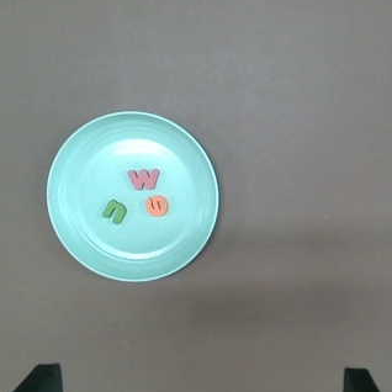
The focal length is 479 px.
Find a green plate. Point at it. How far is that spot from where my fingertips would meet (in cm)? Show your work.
Where the fingertips would meet: at (207, 377), depth ≈ 16.4 cm
Green plate: at (80, 227), depth ≈ 57.3 cm
Ahead = object depth − fingertip depth = 57.3 − 16.4 = 40.9 cm
Right of the fingertips ≈ -17.9 cm
Down from the fingertips ≈ -3.2 cm
Total distance = √(ahead² + right² + down²) = √(40.9² + (-17.9)² + (-3.2)²) = 44.8 cm
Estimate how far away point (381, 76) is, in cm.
55.8
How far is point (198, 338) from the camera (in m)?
0.596
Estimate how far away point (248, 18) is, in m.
0.551
